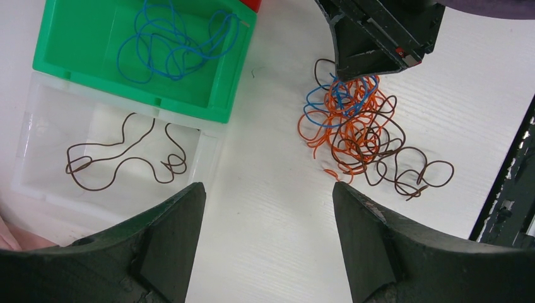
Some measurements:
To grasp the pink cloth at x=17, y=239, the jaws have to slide left.
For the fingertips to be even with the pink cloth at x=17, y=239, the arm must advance 5.3 centimetres.
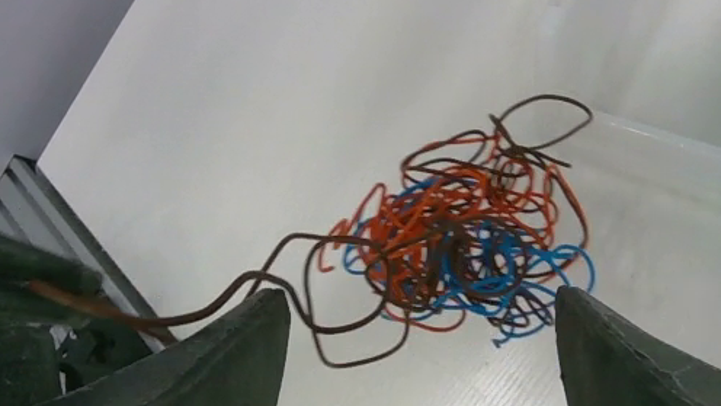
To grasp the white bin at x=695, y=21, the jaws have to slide right.
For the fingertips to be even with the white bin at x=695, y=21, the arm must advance 22.0 centimetres.
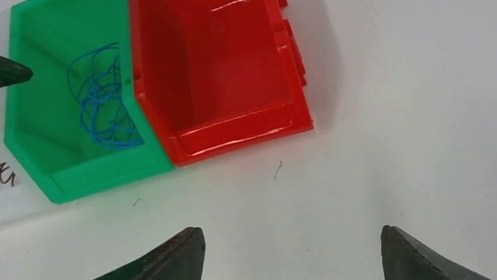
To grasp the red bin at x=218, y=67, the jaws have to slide left.
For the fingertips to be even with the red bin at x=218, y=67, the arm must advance 24.6 centimetres.
